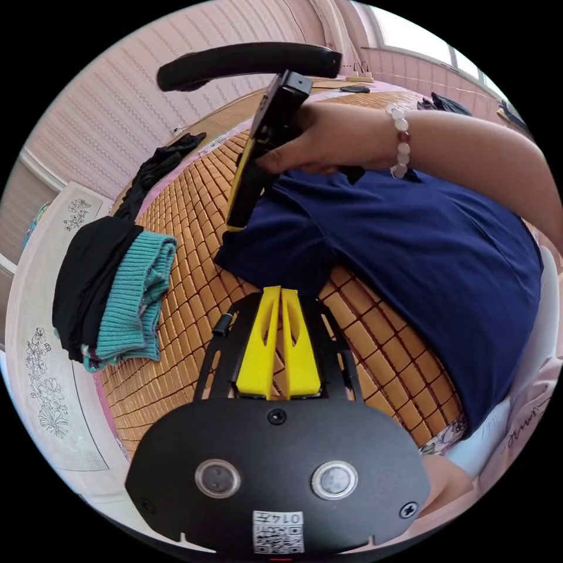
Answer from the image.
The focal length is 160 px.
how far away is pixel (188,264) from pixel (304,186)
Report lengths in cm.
24.1
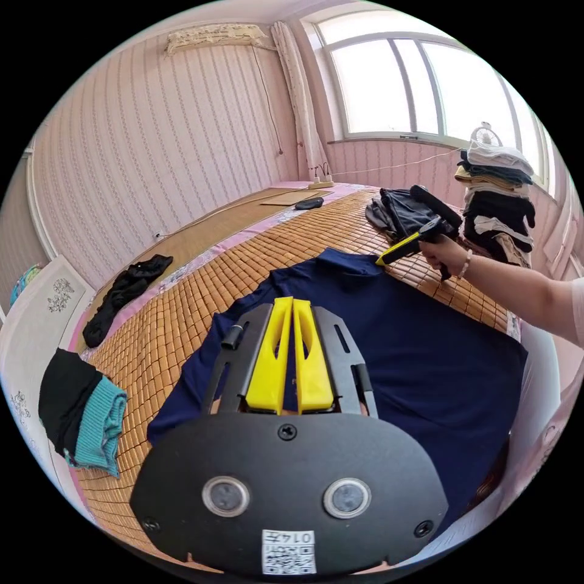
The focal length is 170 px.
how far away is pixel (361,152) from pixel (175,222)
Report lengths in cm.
192.2
